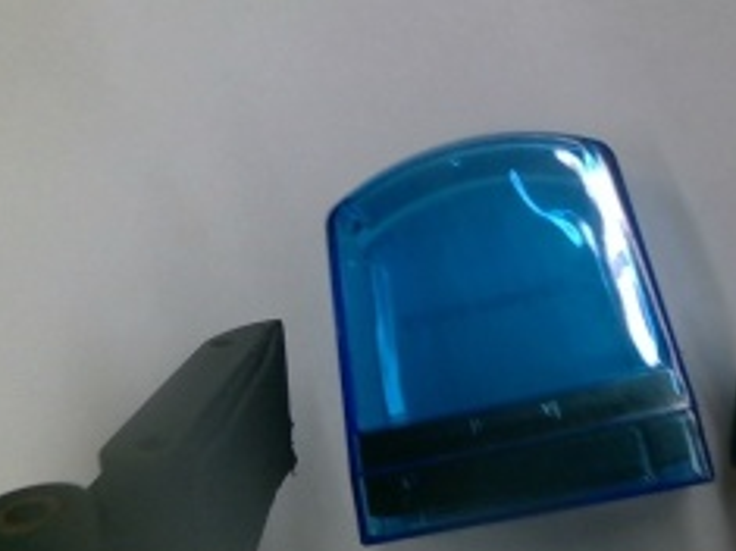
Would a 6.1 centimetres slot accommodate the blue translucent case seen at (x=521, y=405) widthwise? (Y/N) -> Y
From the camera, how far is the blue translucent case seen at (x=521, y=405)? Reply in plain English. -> In camera coordinates, the blue translucent case seen at (x=521, y=405) has a depth of 9.5 centimetres.
